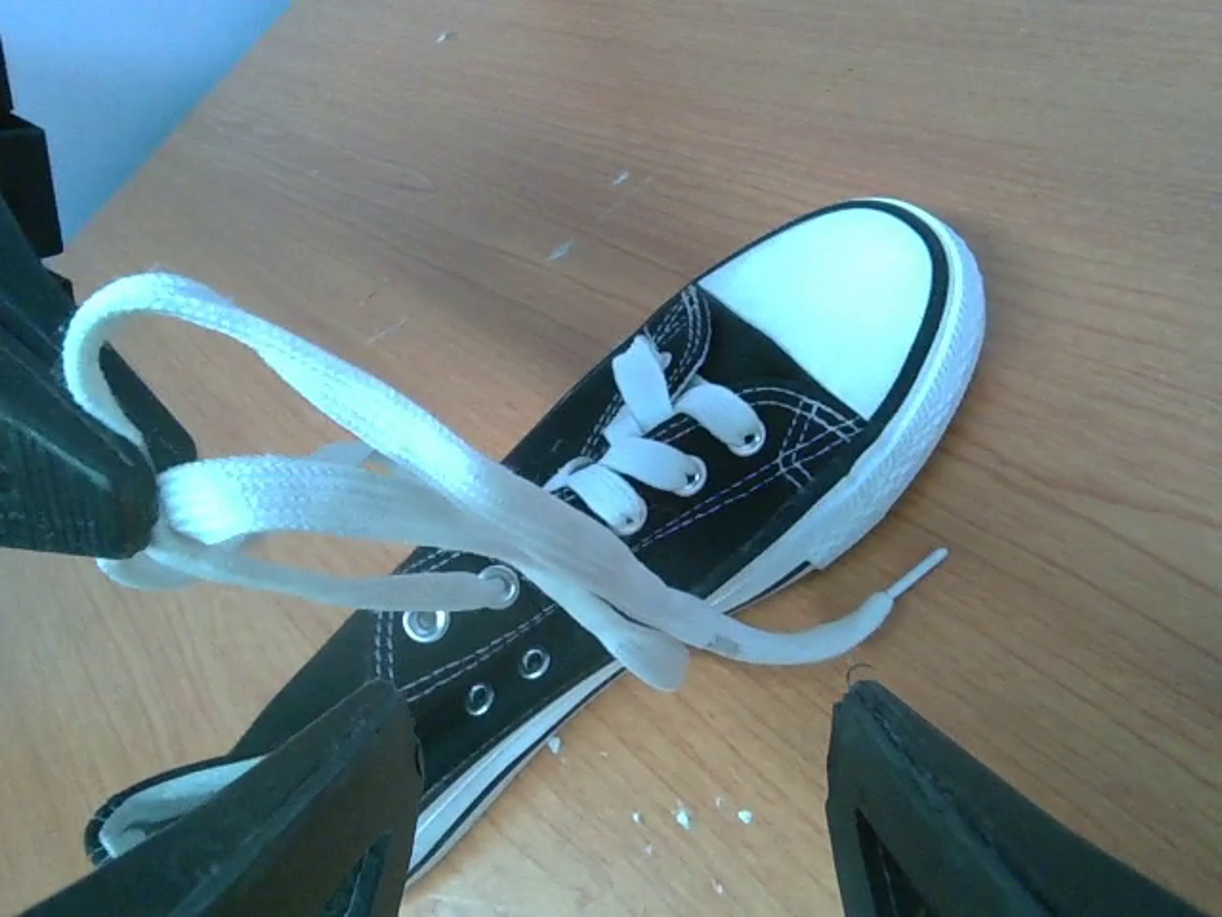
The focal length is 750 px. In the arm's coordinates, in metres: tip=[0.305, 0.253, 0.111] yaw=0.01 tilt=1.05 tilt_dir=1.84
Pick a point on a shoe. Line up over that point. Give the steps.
Shoe: pixel (749, 434)
Going straight down, the gripper lands at: (796, 808)
Gap right in the picture ≈ 0.008 m (measured parallel to the ground, though from here the point appears left of the landing spot)
Gap up in the picture ≈ 0.073 m
Picture right, in the arm's axes = (cos(yaw), sin(yaw)) = (cos(0.01), sin(0.01)) = (1.000, 0.010)
Picture up, in the arm's axes = (-sin(yaw), cos(yaw)) = (-0.010, 1.000)
Move = gap right · picture right + gap up · picture up = 0.008 · (1.000, 0.010) + 0.073 · (-0.010, 1.000) = (0.007, 0.073) m
Target = tip + move = (0.305, 0.253) + (0.007, 0.073) = (0.312, 0.326) m
Distance to move = √(0.007² + 0.073²) = 0.073 m
Lined up before moving (within 0.02 m)? 0.073 ≥ 0.02, so no
